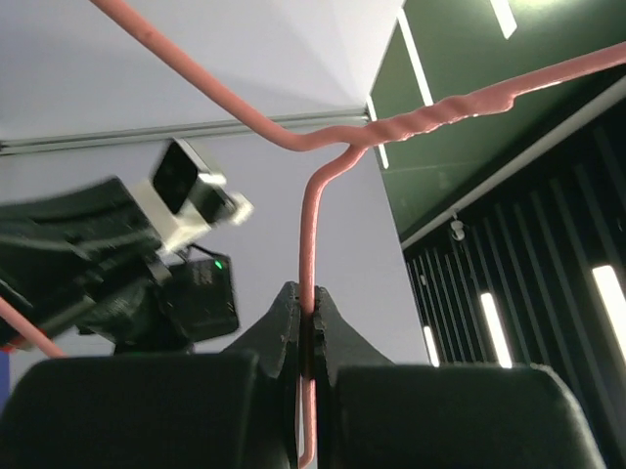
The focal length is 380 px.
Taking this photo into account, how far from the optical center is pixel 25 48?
698 mm

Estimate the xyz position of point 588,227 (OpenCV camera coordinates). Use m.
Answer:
(1.466, -0.058, 2.019)

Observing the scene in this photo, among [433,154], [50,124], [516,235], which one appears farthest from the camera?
[516,235]

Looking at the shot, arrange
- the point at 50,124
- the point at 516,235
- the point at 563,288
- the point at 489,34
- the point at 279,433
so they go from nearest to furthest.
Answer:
the point at 279,433 < the point at 50,124 < the point at 489,34 < the point at 563,288 < the point at 516,235

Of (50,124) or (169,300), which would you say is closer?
(169,300)

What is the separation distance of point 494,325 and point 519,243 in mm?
600

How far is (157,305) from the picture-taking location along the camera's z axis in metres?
0.310

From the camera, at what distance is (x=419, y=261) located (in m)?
3.350

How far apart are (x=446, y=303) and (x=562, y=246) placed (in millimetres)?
1086

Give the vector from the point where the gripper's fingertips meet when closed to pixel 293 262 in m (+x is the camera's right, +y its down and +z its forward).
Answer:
(-0.050, 0.042, 0.812)

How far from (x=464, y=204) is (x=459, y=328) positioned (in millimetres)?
1064

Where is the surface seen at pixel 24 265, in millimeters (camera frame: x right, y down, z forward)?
(-152, 14, 198)

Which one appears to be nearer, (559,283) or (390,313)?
(390,313)

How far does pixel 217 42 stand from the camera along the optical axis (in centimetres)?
76.5

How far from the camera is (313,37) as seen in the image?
791 millimetres

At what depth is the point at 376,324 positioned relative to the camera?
94.2 cm

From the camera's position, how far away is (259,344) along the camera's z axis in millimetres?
81

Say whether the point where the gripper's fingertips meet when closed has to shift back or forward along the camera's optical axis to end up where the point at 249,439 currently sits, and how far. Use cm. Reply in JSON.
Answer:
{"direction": "back", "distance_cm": 10.9}

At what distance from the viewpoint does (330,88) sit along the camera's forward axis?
958 millimetres

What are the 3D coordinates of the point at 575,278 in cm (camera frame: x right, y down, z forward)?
(145.4, 22.8, 210.1)

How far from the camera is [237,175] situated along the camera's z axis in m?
1.006

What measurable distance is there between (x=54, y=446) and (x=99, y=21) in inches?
33.17

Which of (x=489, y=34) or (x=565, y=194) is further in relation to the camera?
(x=565, y=194)

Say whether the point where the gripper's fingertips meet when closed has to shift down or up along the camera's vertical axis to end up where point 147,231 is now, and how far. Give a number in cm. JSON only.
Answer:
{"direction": "up", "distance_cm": 2.3}

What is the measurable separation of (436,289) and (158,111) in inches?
107.49

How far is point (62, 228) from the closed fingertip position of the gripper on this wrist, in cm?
14.9

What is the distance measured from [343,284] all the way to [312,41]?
1.843 ft
